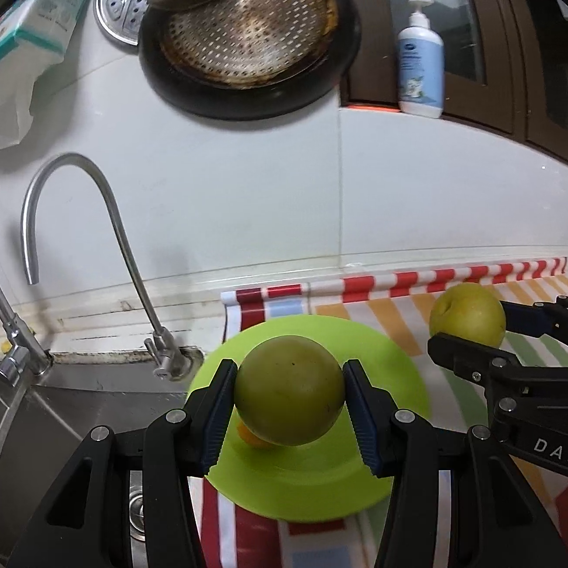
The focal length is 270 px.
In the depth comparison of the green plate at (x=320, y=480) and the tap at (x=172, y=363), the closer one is the green plate.
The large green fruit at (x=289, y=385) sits 4in from the camera.
